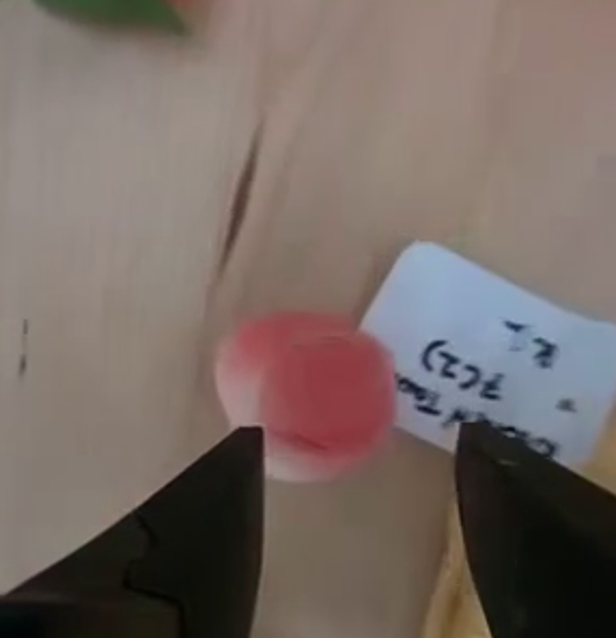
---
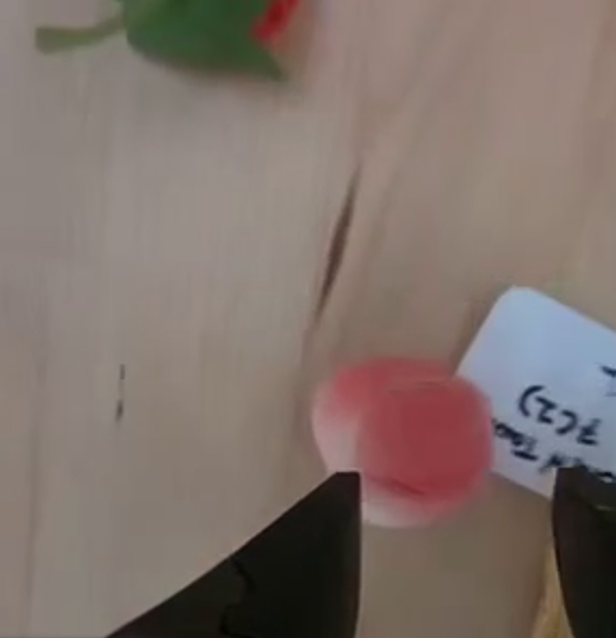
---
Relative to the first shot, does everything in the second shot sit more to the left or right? right
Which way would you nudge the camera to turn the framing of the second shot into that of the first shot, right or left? right
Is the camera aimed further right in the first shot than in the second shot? yes
